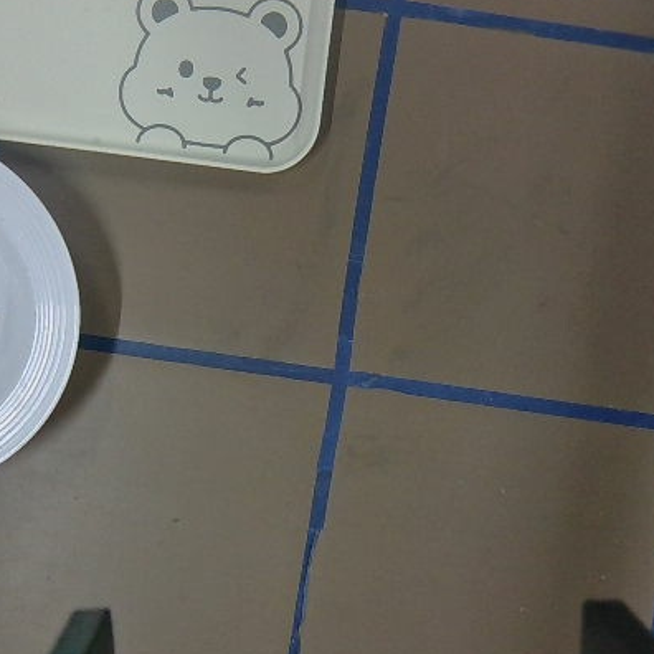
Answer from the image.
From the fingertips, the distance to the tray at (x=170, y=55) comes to sixteen inches.
